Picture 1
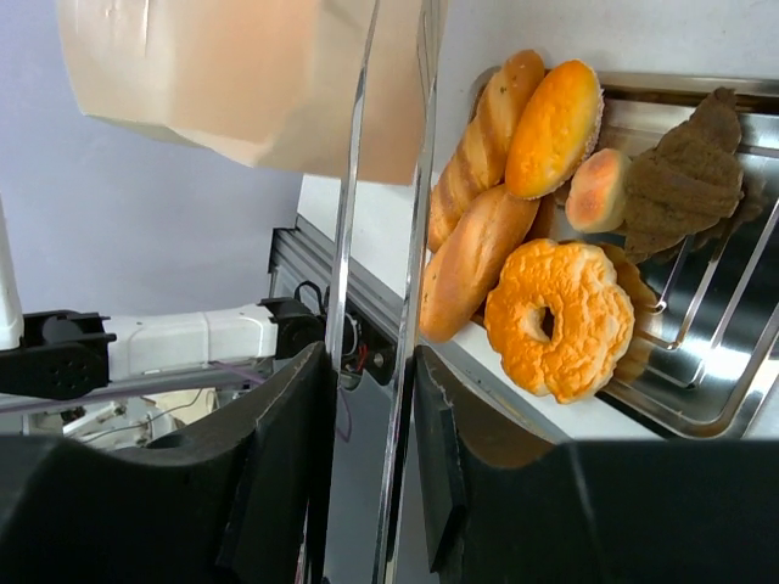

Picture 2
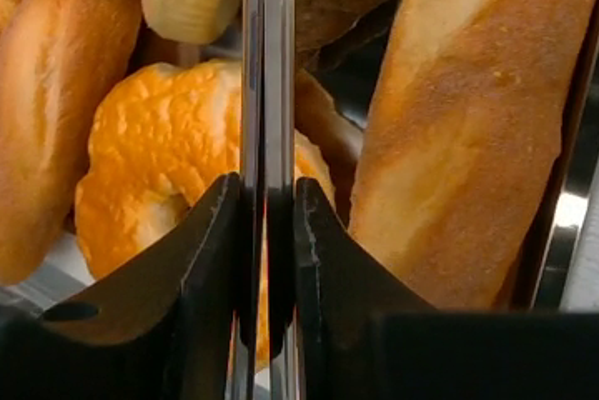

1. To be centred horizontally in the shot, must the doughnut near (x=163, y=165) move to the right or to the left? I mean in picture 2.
Right
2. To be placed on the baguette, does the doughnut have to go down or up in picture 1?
Up
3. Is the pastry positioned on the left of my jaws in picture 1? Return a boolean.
False
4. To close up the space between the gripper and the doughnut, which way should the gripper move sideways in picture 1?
Right
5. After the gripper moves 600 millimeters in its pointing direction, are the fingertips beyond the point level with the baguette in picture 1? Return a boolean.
True
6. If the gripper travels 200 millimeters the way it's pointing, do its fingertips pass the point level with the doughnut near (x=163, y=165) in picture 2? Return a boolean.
True
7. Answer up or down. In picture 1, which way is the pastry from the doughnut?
Up
